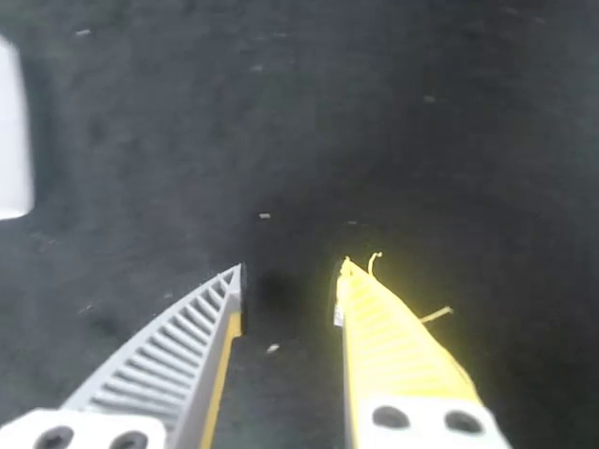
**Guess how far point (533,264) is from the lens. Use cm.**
It's about 13.3 centimetres away.

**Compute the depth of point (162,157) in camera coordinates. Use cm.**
It's 12.8 centimetres away.

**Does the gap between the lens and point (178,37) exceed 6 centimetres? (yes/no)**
yes

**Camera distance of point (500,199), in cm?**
13.2 centimetres.

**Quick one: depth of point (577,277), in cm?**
13.3 centimetres.

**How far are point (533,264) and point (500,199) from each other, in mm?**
Close to 22 millimetres.

